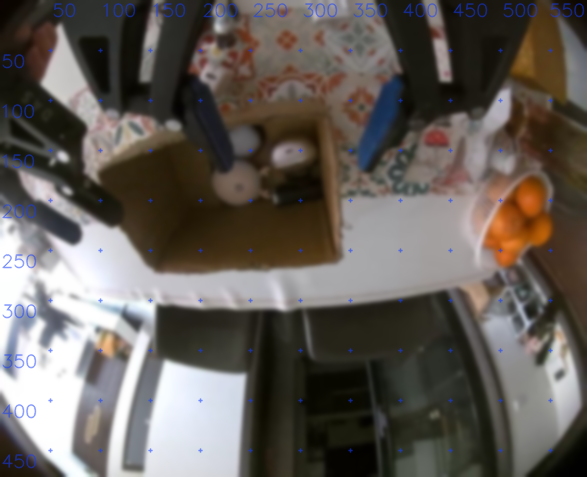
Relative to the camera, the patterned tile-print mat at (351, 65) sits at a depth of 9.2 inches.
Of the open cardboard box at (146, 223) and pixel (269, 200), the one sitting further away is pixel (269, 200).
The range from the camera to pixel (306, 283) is 18.9 inches.
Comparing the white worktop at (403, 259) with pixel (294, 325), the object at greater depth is pixel (294, 325).
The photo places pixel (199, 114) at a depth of 2.8 inches.
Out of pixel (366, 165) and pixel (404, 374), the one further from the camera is pixel (404, 374).
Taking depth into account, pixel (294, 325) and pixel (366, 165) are 66.2 inches apart.
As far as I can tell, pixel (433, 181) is 11.5 inches from the camera.
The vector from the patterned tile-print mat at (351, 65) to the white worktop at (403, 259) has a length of 15.0 inches.
